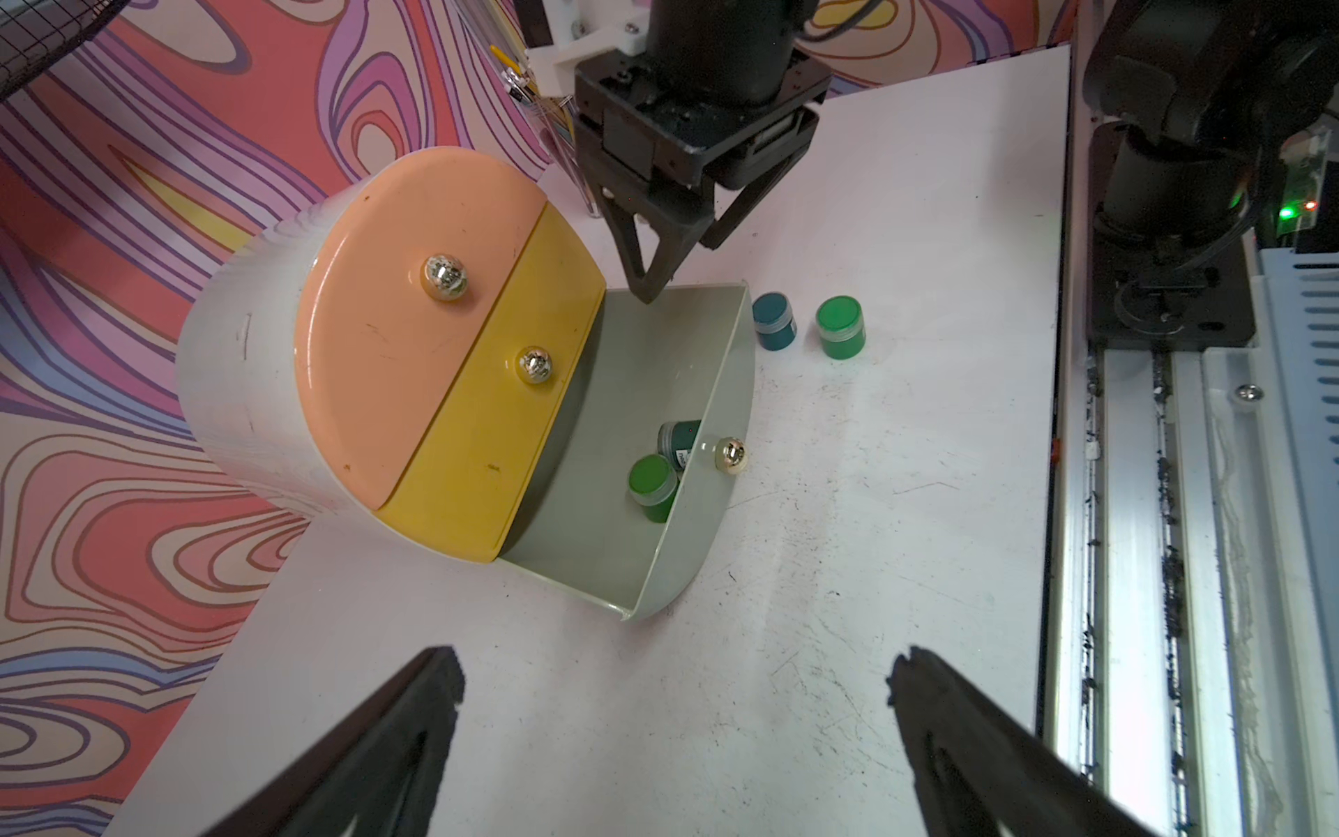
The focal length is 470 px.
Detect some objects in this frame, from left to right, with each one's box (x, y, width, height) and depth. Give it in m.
- green paint jar: [628, 454, 51, 69], 0.320 m
- green paint jar: [657, 421, 44, 51], 0.328 m
- teal paint jar: [752, 292, 44, 59], 0.380 m
- green paint jar: [816, 296, 49, 63], 0.350 m

